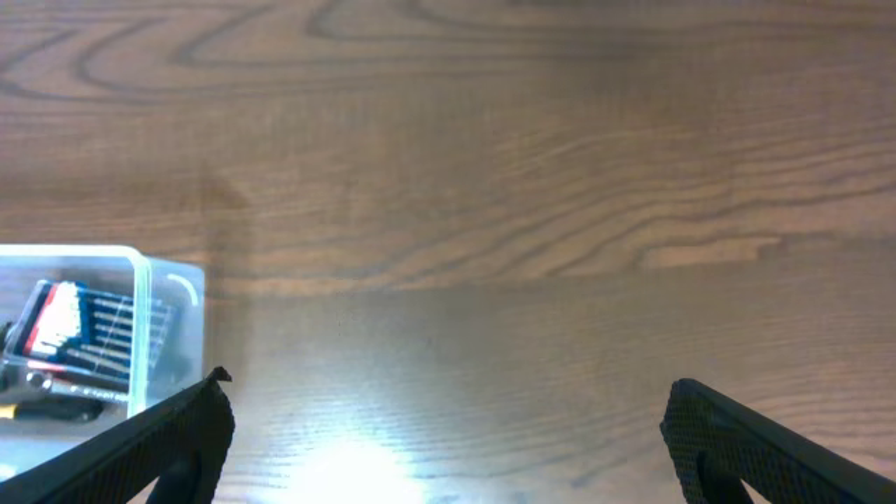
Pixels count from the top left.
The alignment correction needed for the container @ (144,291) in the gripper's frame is 9 inches left and 4 inches down.
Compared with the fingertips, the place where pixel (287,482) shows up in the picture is lower.
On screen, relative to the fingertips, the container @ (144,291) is higher.
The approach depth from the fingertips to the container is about 8 inches.
